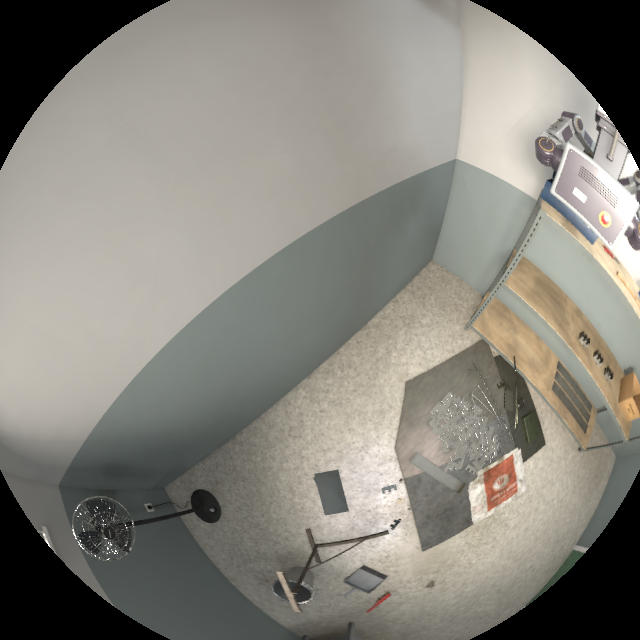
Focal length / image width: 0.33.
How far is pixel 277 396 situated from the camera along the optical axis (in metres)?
1.437

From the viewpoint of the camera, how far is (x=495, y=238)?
117.9 cm

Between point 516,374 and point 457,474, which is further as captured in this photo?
point 516,374

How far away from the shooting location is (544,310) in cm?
80.6

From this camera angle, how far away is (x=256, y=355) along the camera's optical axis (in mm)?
956

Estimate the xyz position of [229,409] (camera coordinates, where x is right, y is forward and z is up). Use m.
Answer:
(-0.532, 1.098, -0.526)

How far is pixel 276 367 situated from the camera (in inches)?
45.56

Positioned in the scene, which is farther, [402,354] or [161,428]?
[402,354]

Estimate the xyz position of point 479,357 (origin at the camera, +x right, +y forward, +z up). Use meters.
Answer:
(1.296, 1.374, -0.305)

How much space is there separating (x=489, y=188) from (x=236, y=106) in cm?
160.4

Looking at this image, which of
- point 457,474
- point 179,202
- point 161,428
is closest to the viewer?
point 179,202

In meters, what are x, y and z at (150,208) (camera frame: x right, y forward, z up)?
(-0.375, 0.318, 0.246)

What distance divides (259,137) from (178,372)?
0.811 meters

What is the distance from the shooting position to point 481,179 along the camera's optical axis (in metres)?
0.958

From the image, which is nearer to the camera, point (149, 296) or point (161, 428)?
point (149, 296)

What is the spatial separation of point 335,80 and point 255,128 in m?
0.302

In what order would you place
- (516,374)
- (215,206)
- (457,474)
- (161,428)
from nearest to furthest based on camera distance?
(215,206), (161,428), (457,474), (516,374)

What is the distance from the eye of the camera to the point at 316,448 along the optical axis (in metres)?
1.293

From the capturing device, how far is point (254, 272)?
658mm

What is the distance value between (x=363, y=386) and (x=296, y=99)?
1.586m

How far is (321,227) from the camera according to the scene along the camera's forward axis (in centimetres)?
72.3

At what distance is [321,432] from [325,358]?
549 millimetres

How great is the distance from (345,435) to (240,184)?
1.482m
